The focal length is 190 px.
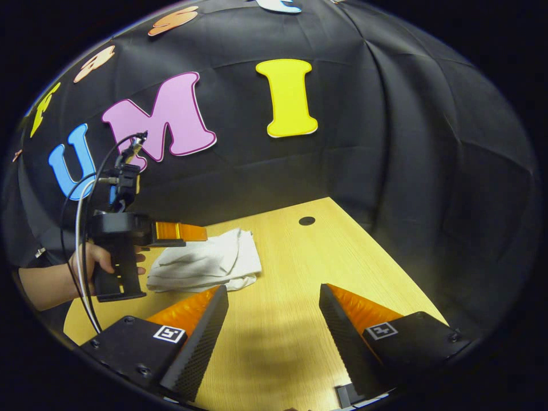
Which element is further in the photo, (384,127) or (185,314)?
(384,127)

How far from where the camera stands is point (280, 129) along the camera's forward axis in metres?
0.50

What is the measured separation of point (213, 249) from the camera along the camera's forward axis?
1.515 ft

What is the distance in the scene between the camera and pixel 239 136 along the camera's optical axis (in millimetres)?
495

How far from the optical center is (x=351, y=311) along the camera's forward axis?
0.09 metres

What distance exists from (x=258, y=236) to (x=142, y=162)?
460 mm

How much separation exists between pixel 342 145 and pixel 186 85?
0.55 m

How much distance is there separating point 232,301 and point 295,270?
0.17 m

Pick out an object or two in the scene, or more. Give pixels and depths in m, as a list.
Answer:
- trousers (204,262): 0.421 m

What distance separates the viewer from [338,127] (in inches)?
20.79

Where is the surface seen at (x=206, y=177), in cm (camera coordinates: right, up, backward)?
(-21.3, 10.0, -54.3)

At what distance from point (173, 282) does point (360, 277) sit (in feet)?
1.48

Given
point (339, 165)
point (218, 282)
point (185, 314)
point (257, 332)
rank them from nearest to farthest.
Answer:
point (185, 314)
point (257, 332)
point (218, 282)
point (339, 165)

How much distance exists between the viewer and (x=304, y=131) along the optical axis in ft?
1.70

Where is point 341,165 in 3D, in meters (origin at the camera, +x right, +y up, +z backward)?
(0.240, 0.163, -0.604)

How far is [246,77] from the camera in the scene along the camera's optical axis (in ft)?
1.33

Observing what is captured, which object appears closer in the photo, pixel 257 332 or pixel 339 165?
pixel 257 332

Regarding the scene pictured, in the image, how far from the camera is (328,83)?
44.6cm
